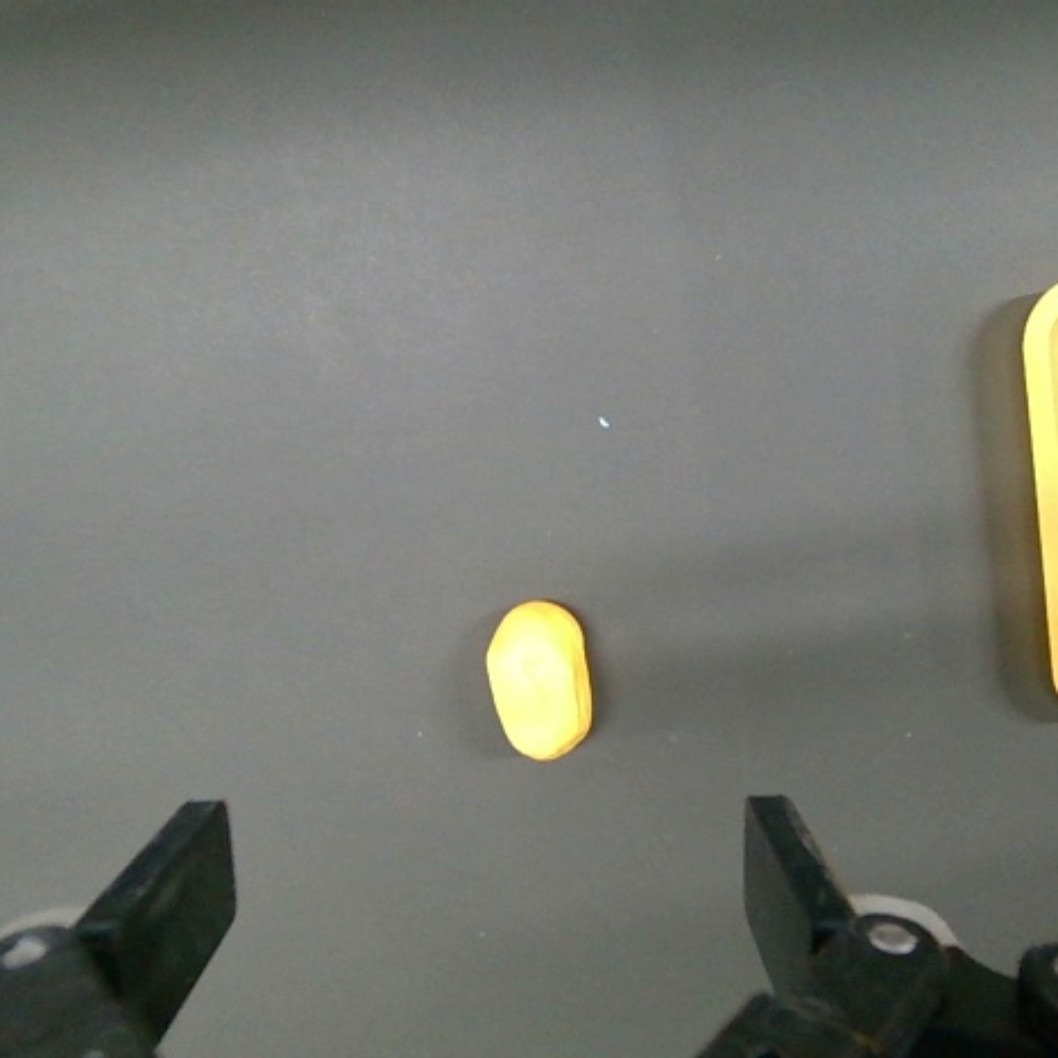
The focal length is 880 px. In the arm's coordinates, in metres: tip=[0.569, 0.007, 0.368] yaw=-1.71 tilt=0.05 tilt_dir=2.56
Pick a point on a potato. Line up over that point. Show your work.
Potato: at (540, 680)
Going straight down, the gripper lands at: (543, 543)
Error right in the picture ≈ -0.002 m
Error up in the picture ≈ -0.069 m
Picture right, in the arm's axes = (cos(yaw), sin(yaw)) = (cos(-1.71), sin(-1.71)) = (-0.139, -0.990)
Picture up, in the arm's axes = (-sin(yaw), cos(yaw)) = (0.990, -0.139)
Move = error right × picture right + error up × picture up = -0.002 × (-0.139, -0.990) + (-0.069) × (0.990, -0.139) = (-0.068, 0.012) m
New position = tip + move = (0.569, 0.007) + (-0.068, 0.012) = (0.501, 0.019) m
Length of the move = √((-0.068)² + 0.012²) = 0.069 m
Already lined up (within 0.02 m)? 0.069 ≥ 0.02, so no
